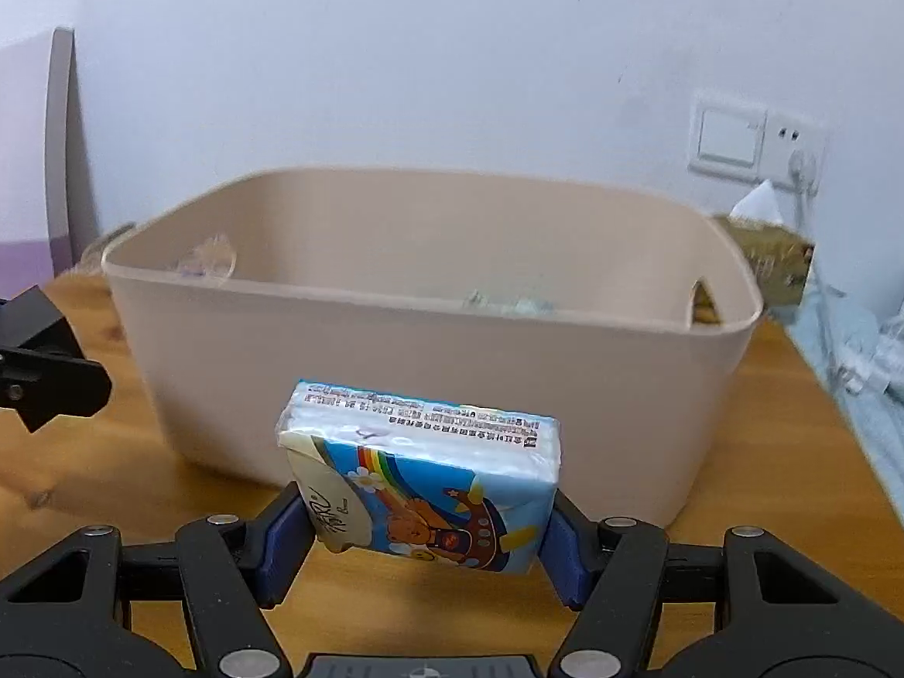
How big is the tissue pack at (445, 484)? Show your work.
Physical size ≈ 5.6 cm
Endpoints: (289, 461), (552, 500)
Size in pixels = √((552 − 289)² + (500 − 461)²) = 266 px
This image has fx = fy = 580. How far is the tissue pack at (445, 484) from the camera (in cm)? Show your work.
Depth = focal length × physical size ÷ size in pixels = 580 × 5.6 ÷ 266 = 12.2 cm
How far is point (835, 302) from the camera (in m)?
0.56
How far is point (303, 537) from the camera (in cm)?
12.3
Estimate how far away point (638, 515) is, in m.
0.23
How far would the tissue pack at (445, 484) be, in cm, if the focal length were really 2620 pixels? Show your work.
Depth = focal length × physical size ÷ size in pixels = 2620 × 5.6 ÷ 266 = 55.2 cm
